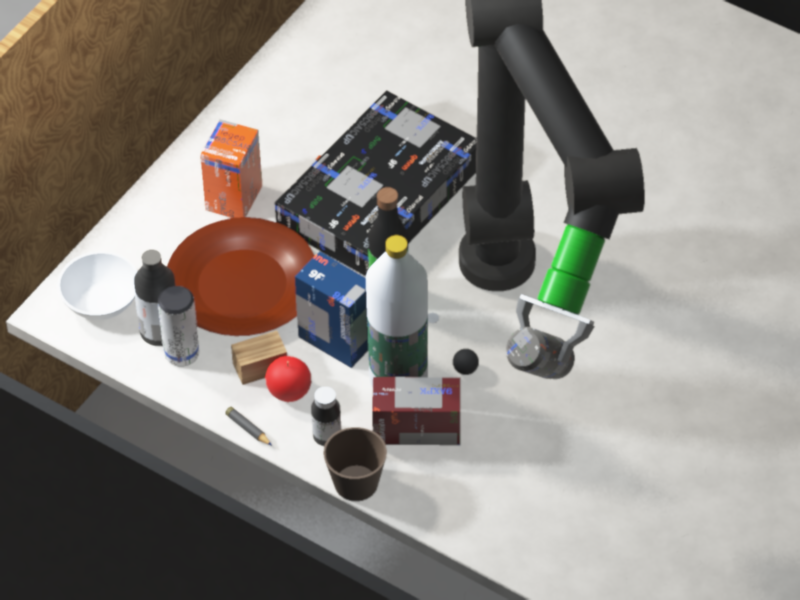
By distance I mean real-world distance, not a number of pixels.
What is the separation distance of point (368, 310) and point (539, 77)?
0.45 m

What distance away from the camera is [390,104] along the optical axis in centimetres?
470.1

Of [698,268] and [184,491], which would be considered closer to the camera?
[184,491]

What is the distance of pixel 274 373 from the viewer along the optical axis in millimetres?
4370

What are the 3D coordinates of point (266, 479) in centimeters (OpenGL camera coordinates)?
(-23.2, -31.2, -516.3)

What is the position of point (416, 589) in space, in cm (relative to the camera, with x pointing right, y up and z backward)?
(2.8, -48.8, -501.7)

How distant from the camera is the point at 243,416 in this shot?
4.37 metres

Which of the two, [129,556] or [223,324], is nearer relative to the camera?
[129,556]

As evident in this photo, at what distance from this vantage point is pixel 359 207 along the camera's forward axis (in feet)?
14.98

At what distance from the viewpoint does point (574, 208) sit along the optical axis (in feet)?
13.32

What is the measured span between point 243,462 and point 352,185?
775mm

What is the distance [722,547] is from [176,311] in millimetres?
862

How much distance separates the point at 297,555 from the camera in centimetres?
373.6

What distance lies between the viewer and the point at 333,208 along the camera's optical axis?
4567mm

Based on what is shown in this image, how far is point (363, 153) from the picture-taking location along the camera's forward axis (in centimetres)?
463.7

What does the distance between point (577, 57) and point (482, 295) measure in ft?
1.72

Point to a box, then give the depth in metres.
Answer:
(332, 309), 4.365 metres

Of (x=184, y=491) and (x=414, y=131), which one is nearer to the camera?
(x=184, y=491)
